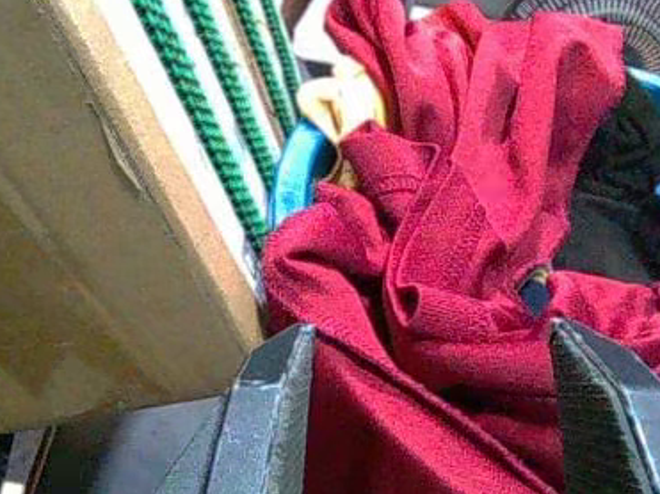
Is the blue basket @ <303, 160> nearer to the point the photo was taken from than the point at <573, 246>? Answer yes or no.
=> Yes.
How far does the point at <479, 372> lie from the point of view of this shot (centimeters)? No need to be exact. Reply in plain English.
=> Depth: 21cm.
Report the point-to-point distance between the point at <520, 82> and the blue basket @ <303, 160>. (in centimeters) No need to be exact. Reply in plain English.
=> That's roughly 12cm.
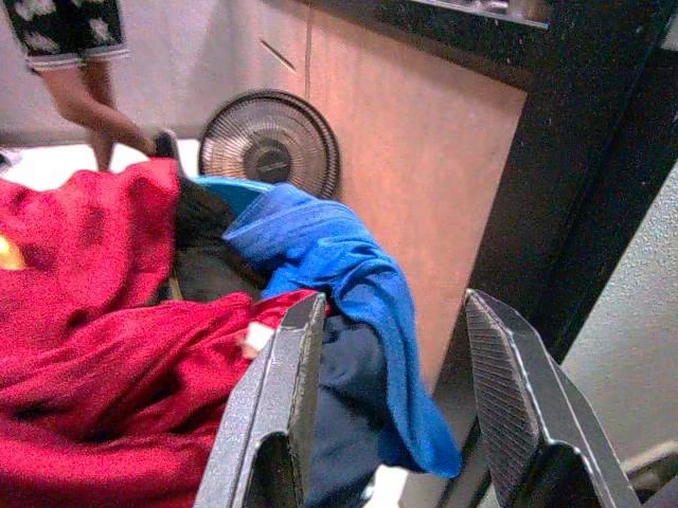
Is the point at <170, 355> nearer to the point the photo was taken from than the point at <502, 115>? Answer yes or no.
=> Yes.
How far does the point at <568, 414> lie from the point of view of this shot (centimeters)? No need to be exact. Reply in plain English.
=> Depth: 7cm.
Report the point-to-point distance between the point at <567, 450> and the point at <293, 449>. (in centimeters) No need to be exact. Reply in plain English.
=> That's roughly 4cm.
